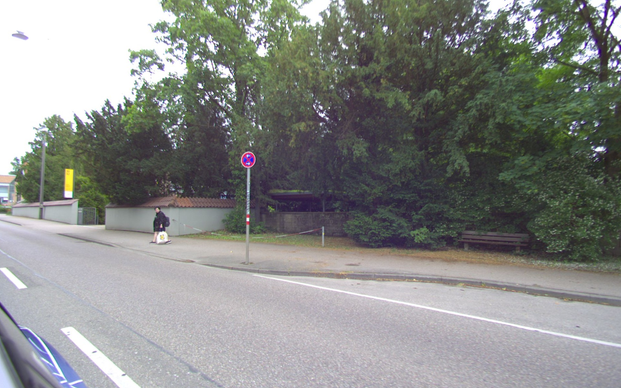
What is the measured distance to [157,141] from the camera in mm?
17766

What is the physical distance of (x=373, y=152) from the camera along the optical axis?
12.6 meters

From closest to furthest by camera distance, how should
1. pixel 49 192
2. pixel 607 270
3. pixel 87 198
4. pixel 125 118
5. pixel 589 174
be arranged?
1. pixel 607 270
2. pixel 589 174
3. pixel 125 118
4. pixel 87 198
5. pixel 49 192

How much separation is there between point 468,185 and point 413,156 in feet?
13.1

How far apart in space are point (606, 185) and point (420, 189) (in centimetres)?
548

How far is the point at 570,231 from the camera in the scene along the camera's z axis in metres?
8.74

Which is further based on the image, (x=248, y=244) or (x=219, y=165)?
(x=219, y=165)

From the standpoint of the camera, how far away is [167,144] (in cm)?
1859

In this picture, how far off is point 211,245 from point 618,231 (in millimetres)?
12872

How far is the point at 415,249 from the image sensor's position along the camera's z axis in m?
11.2

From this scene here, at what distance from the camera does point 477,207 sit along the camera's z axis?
37.6 ft

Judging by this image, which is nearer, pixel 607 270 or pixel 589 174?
pixel 607 270

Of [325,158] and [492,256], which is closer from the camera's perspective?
[492,256]

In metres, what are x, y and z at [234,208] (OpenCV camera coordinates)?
(-4.60, 0.87, 19.65)

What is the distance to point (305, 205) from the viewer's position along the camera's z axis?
27787mm

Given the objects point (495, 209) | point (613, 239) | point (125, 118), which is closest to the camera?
point (613, 239)

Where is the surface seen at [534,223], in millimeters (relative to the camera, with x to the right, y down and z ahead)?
(7454, 940, 10884)

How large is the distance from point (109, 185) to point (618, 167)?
25.4 m

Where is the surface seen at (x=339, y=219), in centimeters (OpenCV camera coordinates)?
(152, 130, 1716)

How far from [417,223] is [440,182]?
165 centimetres

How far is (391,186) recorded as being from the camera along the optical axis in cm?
1320

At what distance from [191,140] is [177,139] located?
3.30 m

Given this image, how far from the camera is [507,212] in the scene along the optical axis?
11.8 meters
